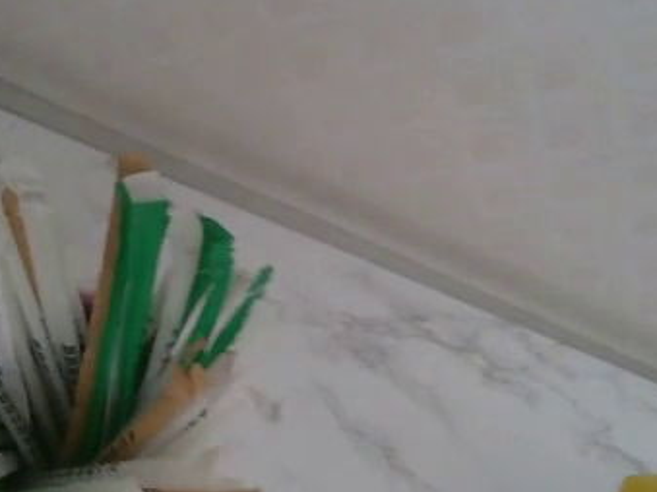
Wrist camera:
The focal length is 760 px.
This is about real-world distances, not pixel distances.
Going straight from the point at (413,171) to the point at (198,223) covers 30.5 cm.
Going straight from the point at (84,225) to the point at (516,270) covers 32.6 cm.
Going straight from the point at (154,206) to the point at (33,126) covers 31.5 cm.
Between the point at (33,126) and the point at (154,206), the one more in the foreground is the point at (154,206).
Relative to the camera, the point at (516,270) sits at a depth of 60.0 cm.
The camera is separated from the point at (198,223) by 25.4 cm.
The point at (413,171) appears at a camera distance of 53.8 cm.
